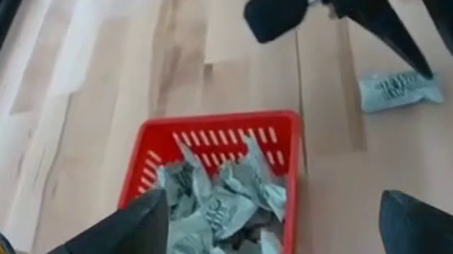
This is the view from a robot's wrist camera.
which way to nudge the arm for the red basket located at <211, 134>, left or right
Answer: Pretty sure it's left.
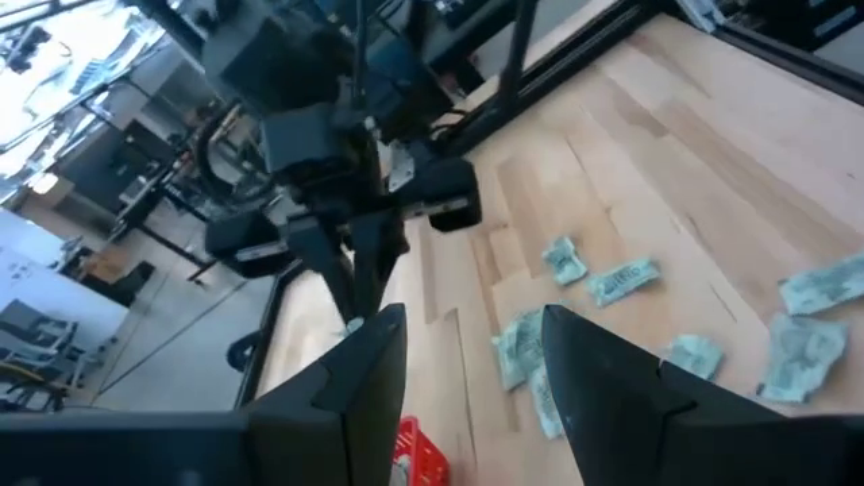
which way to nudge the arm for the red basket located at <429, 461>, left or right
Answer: Pretty sure it's left.
